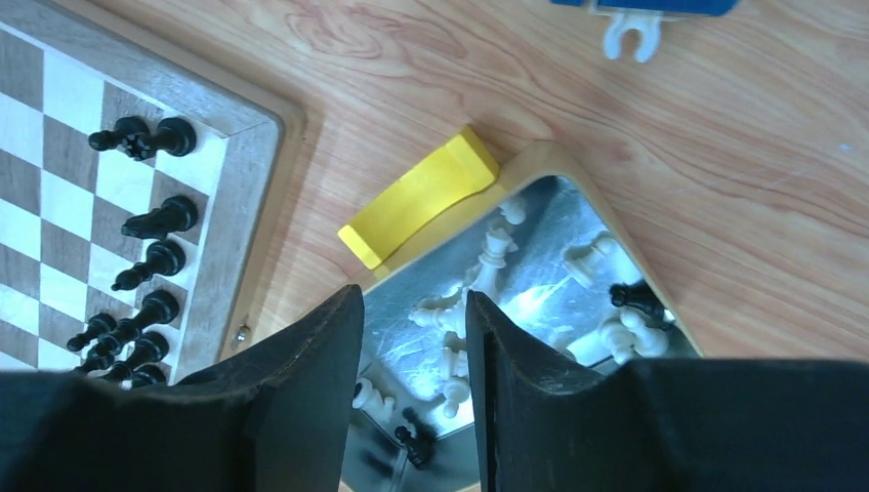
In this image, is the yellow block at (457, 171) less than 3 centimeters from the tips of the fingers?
No

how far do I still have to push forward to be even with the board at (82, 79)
10.4 centimeters

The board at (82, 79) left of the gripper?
Yes

